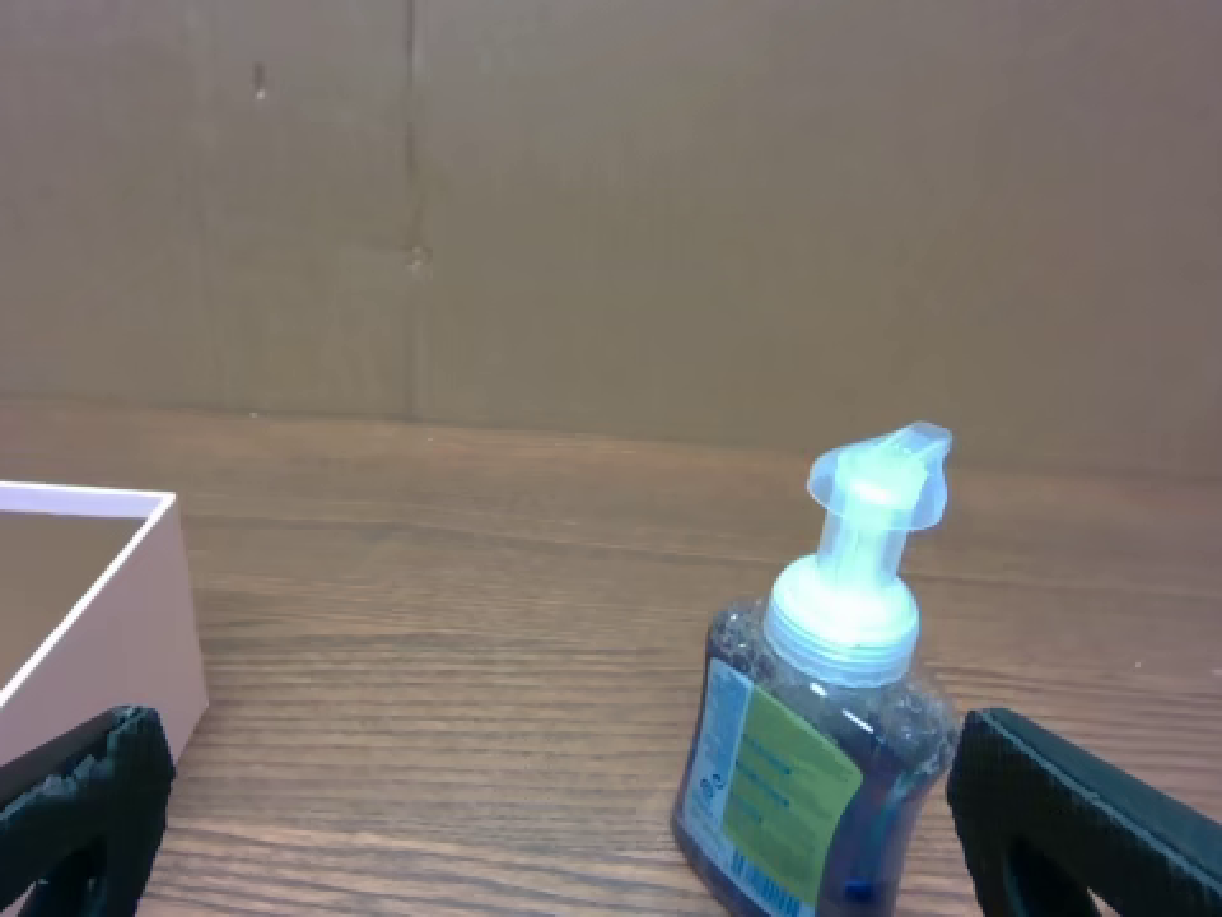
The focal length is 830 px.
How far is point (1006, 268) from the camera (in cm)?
56.5
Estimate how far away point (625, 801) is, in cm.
32.3
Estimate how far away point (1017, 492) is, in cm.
58.9
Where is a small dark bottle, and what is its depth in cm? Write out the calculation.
Location: (823, 747)
Opposite edges: (709, 644), (941, 690)
Span in pixels = √((941 - 709)² + (690 - 644)²) = 237 px
Actual span ≈ 6.8 cm
Distance from the camera = focal length · actual span / span in pixels = 830 · 6.8 / 237 = 23.8 cm
